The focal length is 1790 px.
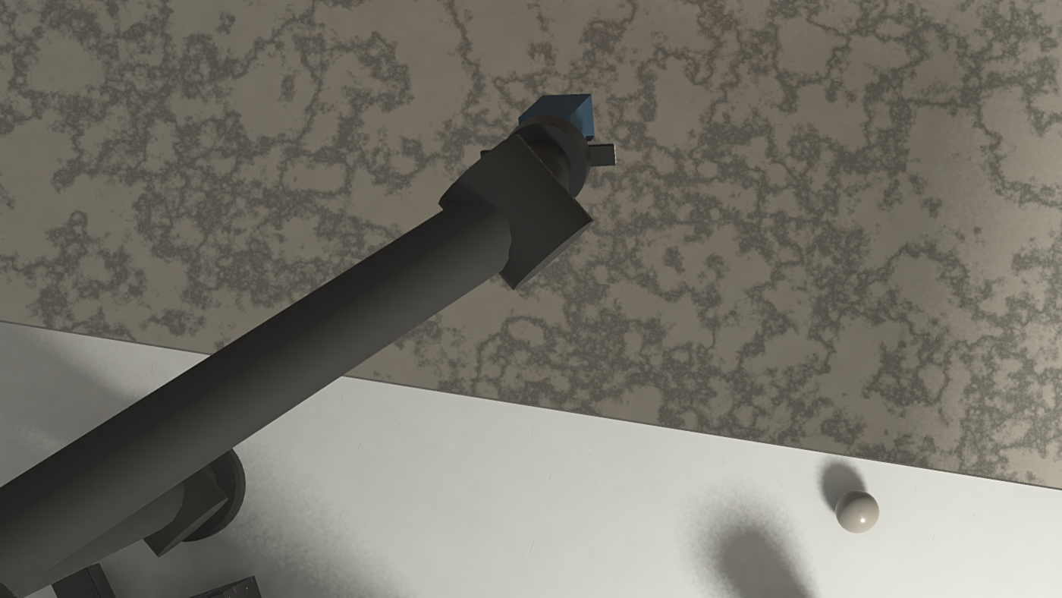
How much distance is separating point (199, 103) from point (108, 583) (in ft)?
3.130

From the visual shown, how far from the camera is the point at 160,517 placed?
144.0 centimetres

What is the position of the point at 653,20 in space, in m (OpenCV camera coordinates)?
(0.168, -0.381, 2.457)

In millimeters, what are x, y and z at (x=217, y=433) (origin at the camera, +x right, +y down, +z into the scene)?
(-202, 87, 1157)

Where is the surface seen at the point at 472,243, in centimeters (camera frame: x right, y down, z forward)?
(-4.1, -3.8, 125.3)

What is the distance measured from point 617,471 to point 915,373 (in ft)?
2.876

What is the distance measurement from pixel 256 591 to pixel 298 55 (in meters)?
1.011

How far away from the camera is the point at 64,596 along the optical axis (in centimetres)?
161.0

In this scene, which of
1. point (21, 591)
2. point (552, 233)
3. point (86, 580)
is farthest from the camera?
point (86, 580)

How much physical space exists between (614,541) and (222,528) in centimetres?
36.1

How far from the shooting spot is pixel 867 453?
2415 mm

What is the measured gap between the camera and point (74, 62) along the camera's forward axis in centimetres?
245.4

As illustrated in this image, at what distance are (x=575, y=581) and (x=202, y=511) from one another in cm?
36.5

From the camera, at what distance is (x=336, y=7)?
2.458 metres

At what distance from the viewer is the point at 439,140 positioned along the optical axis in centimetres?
244.6

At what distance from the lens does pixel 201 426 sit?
115.0 centimetres

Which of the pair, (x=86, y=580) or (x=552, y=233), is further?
(x=86, y=580)

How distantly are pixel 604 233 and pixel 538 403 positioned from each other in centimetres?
24.8

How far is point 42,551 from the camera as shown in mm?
1099

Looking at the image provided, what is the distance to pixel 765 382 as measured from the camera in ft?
7.947

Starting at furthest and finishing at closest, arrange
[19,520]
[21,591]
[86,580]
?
1. [86,580]
2. [21,591]
3. [19,520]

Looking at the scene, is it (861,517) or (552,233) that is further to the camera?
(861,517)
